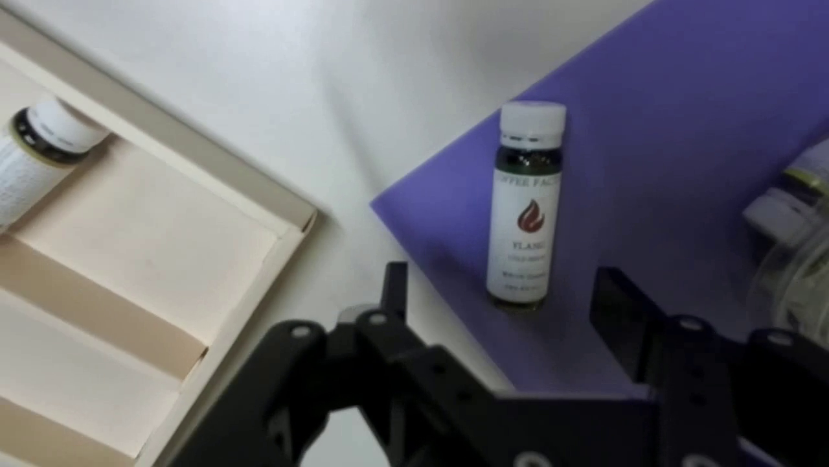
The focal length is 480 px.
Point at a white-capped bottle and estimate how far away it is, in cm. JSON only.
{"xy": [528, 159], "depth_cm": 17.2}
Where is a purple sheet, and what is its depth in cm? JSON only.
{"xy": [695, 91], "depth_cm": 17.1}
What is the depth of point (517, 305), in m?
0.196
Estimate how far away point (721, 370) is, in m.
0.096
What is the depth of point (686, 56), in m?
0.167
